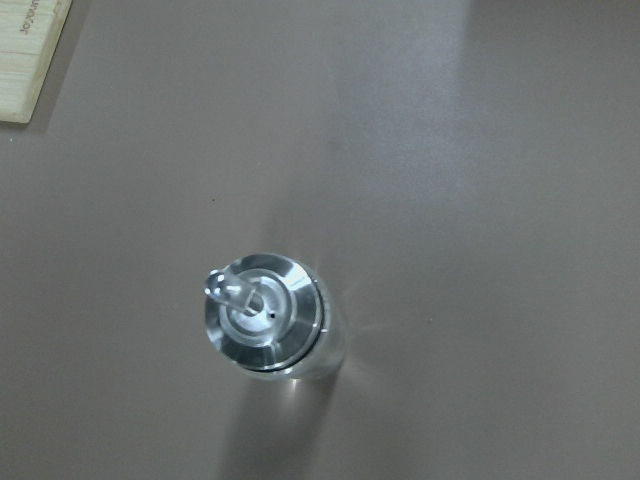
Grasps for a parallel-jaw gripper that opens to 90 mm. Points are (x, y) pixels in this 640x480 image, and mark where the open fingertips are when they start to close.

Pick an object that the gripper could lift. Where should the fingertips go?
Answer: [[233, 389], [308, 247]]

